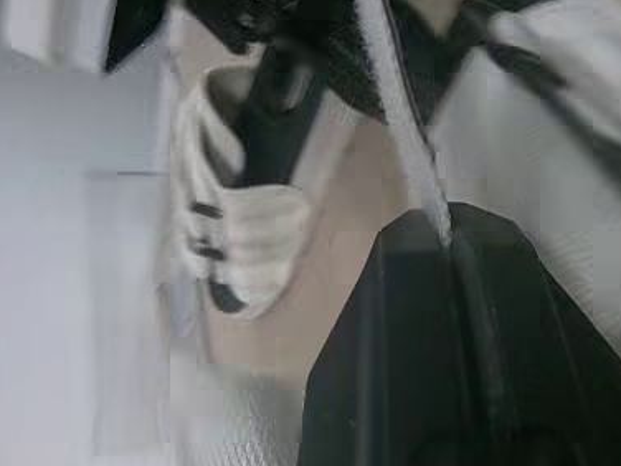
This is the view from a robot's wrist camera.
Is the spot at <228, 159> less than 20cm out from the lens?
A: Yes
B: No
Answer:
B
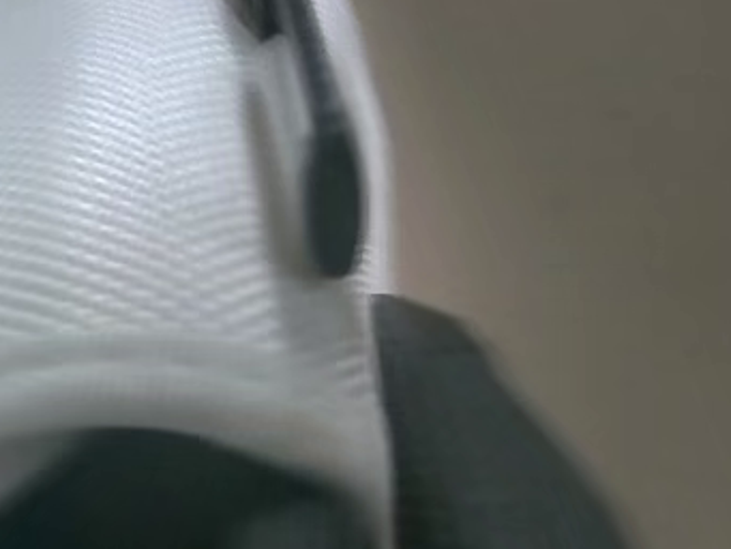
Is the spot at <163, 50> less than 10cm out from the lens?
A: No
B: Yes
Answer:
B
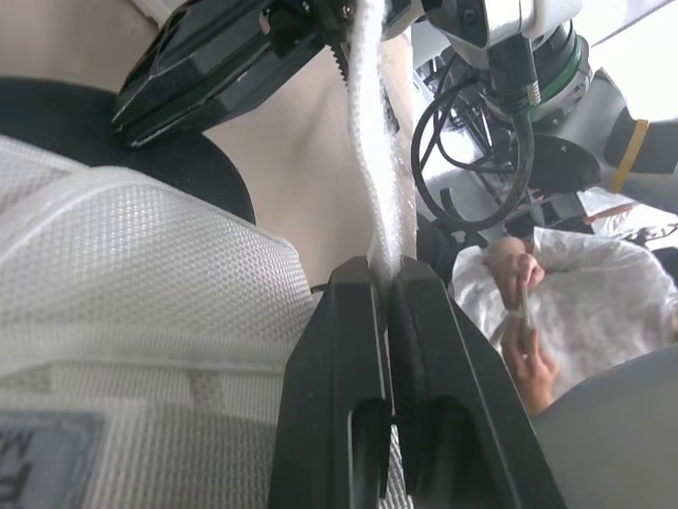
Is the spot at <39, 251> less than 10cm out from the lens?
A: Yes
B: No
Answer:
A
